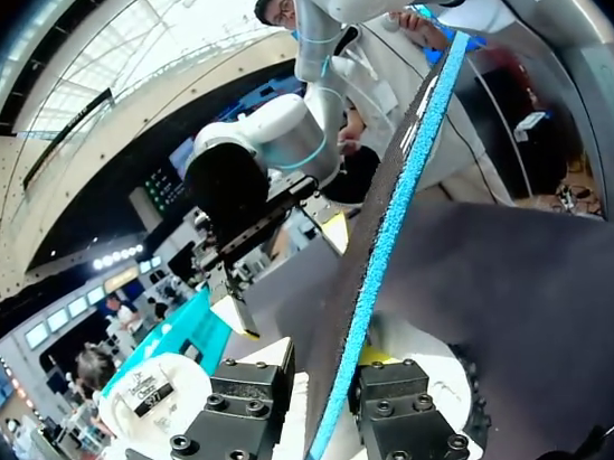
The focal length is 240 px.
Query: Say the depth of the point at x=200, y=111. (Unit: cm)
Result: 513.9 cm.
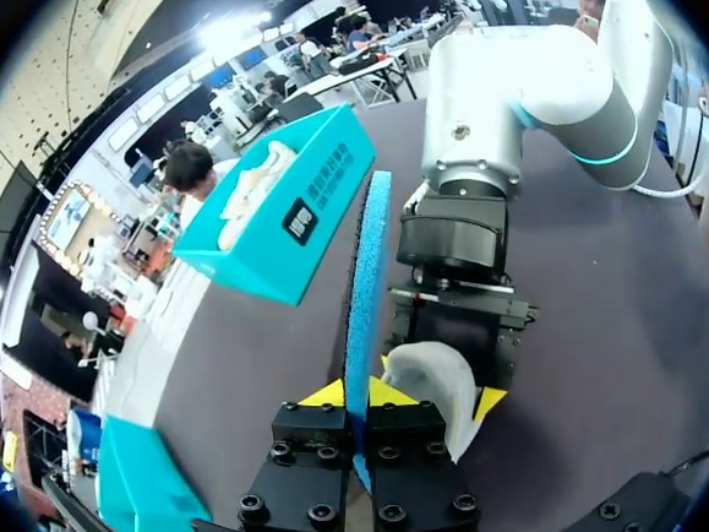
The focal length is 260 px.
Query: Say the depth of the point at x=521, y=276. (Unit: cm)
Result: 24.8 cm.
